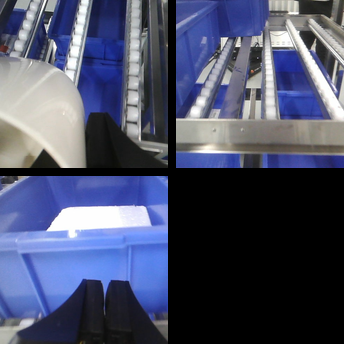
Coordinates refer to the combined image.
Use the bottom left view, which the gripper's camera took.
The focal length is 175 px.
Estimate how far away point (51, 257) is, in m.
0.225
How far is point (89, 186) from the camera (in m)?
0.608
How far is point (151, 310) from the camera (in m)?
0.294
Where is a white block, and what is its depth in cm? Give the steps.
Pixel: (100, 217)
Opposite edges: (54, 219), (148, 215)
Apparent size = sqrt((148 - 54)**2 + (219 - 215)**2) = 94 px
Actual size ~ 24.2 cm
Depth = focal length * actual size / apparent size = 175 * 24.2 / 94 = 45.1 cm
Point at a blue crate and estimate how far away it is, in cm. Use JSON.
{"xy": [96, 240], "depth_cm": 19.0}
